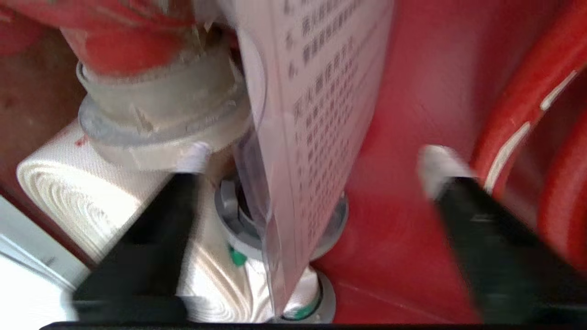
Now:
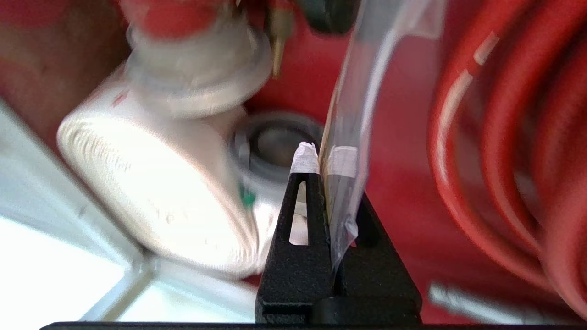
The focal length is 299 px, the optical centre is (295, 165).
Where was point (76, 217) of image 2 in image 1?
[47, 265]
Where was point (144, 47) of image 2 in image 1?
[92, 84]
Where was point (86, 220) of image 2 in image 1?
[59, 268]
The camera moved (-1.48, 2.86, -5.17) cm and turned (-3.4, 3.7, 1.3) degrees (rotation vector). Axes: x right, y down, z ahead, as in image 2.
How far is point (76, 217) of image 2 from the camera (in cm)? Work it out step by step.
In image 1: (47, 265)
Lens distortion: small
Without the rotation = (47, 265) rotated by (3.4, -3.7, -1.3) degrees = (20, 257)
Parallax in x = 20 - 76 = -56 px
Pixels from centre = 20 - 295 = -275 px
Depth = (focal length * move right - pixels from centre * move ahead) / parallax = (299 * (-1.48) - (-275) * (-5.17)) / (-56) = (-442.52 - 1421.75) / (-56) = -1864.27 / (-56) = 33.3 cm
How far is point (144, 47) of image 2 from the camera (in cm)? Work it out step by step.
In image 1: (92, 84)
Lens distortion: small
Without the rotation = (92, 84) rotated by (3.4, -3.7, -1.3) degrees = (56, 65)
Parallax in x = 56 - 144 = -88 px
Pixels from centre = 56 - 295 = -239 px
Depth = (focal length * move right - pixels from centre * move ahead) / parallax = (299 * (-1.48) - (-239) * (-5.17)) / (-88) = (-442.52 - 1235.63) / (-88) = -1678.15 / (-88) = 19.1 cm
